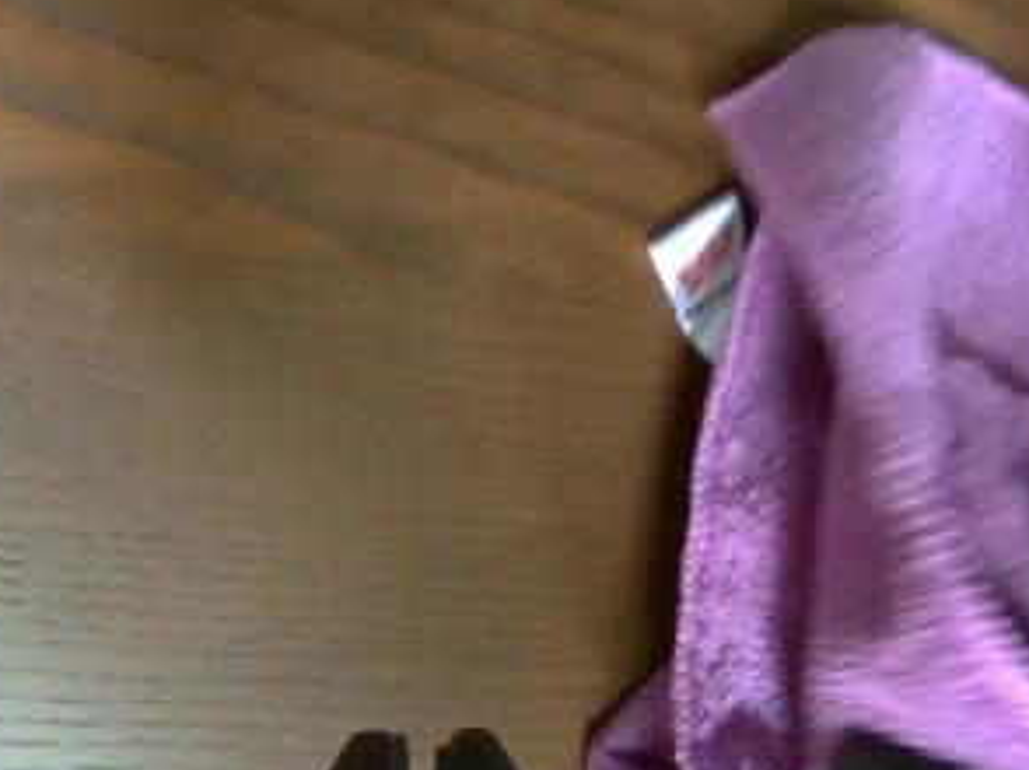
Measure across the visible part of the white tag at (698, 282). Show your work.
Actual size ≈ 2.7 cm
Opposite edges: (698, 211), (698, 348)
Size in pixels = 348 − 211 = 137 px
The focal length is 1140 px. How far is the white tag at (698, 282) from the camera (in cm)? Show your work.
Depth = focal length × actual size ÷ size in pixels = 1140 × 2.7 ÷ 137 = 22.5 cm
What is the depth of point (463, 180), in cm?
20.9
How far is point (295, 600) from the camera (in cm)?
21.1
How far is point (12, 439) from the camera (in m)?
0.191
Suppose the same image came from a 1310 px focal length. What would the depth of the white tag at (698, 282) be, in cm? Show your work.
Depth = focal length × actual size ÷ size in pixels = 1310 × 2.7 ÷ 137 = 25.8 cm
